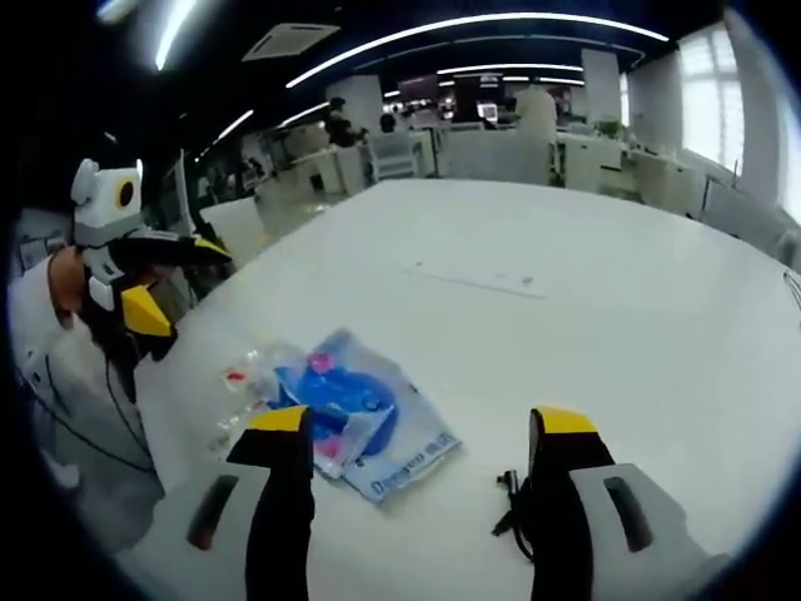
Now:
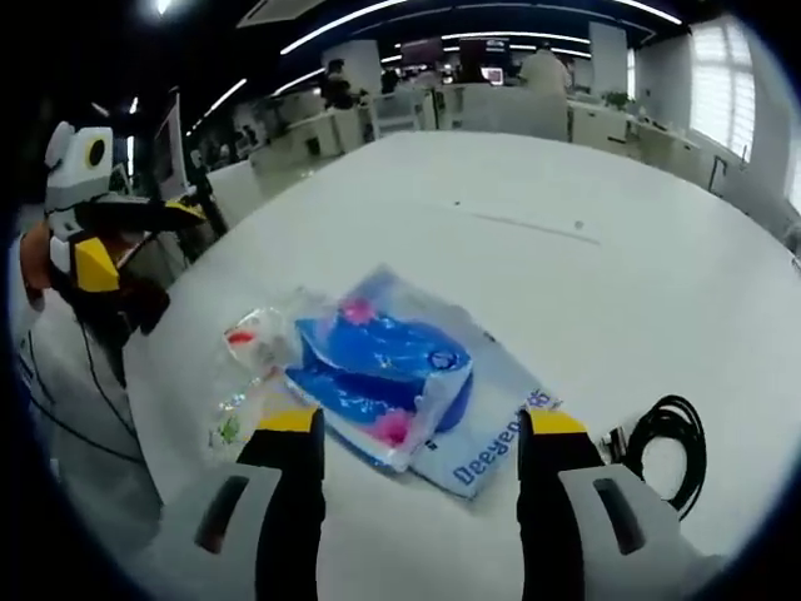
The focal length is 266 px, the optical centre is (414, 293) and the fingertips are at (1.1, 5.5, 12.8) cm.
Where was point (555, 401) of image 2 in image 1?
[458, 441]
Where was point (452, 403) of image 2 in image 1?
[373, 436]
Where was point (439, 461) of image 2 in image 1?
[363, 475]
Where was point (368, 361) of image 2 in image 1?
[323, 400]
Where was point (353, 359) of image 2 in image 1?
[313, 399]
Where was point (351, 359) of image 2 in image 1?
[311, 399]
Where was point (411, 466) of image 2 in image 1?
[342, 476]
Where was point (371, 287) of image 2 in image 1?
[332, 344]
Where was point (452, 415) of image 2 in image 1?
[376, 444]
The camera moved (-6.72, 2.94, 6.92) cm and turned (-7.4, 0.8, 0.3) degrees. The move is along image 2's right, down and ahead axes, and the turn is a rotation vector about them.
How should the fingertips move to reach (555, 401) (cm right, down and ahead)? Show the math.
Match in image 1: (458, 441)
Lens distortion: too large to triangulate
Depth: about 16.6 cm
Right of the camera: about 10.5 cm
Down from the camera: about 8.0 cm
From the fingertips = (right, down, depth) - fingertips = (10.5, 8.0, 16.6) - (1.1, 5.5, 12.8) = (9.4, 2.5, 3.8) cm
Is that point where the fingertips would close? no
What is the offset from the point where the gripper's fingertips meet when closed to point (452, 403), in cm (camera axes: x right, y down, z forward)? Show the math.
Match in image 1: (373, 436)
Lens distortion: too large to triangulate
Depth: about 18.2 cm
Right of the camera: about 2.8 cm
Down from the camera: about 8.1 cm
From the fingertips = (right, down, depth) - fingertips = (2.8, 8.1, 18.2) - (1.1, 5.5, 12.8) = (1.7, 2.6, 5.4) cm
Is that point where the fingertips would close? no
